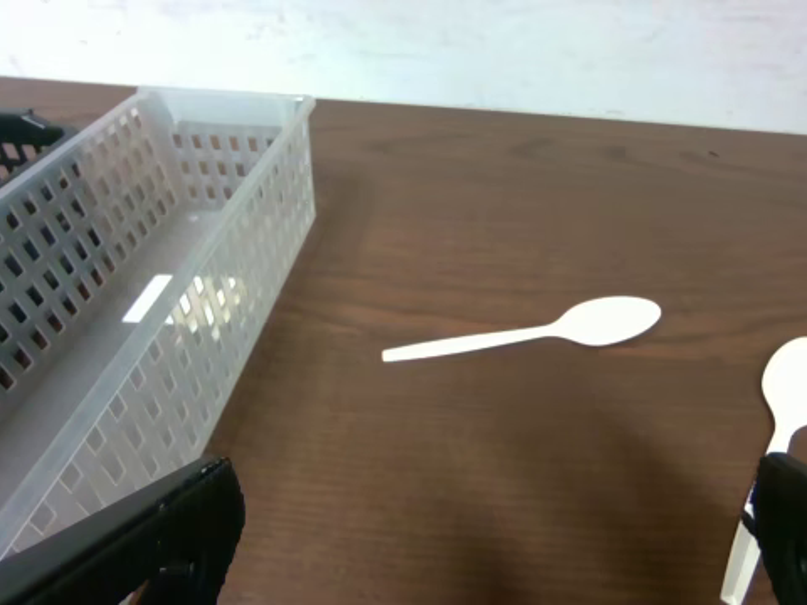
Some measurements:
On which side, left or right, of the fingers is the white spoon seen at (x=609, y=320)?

right

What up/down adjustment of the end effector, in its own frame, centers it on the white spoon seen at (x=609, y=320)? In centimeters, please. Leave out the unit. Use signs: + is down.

8.3

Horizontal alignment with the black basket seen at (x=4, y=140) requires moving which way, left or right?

left

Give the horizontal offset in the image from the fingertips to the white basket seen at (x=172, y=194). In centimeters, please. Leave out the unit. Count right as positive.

-22.7

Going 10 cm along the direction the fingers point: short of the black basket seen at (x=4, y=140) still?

Yes.

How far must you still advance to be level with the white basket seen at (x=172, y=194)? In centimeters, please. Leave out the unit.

31.1

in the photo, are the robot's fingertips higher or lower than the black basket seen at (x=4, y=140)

Lower.

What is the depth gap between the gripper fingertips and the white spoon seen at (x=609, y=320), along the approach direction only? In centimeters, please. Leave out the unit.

23.6

